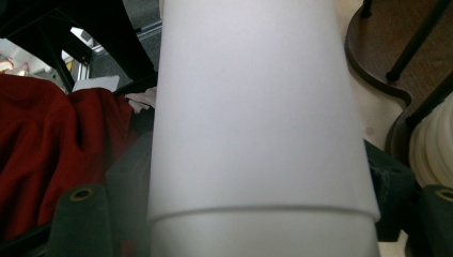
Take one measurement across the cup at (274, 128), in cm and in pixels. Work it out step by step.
Actual span ≈ 6.1 cm
Edges: (154, 128), (361, 128)
Span in pixels = 361 − 154 = 207 px
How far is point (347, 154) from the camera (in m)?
0.060
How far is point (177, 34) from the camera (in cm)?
7.2
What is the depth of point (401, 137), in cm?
15.6
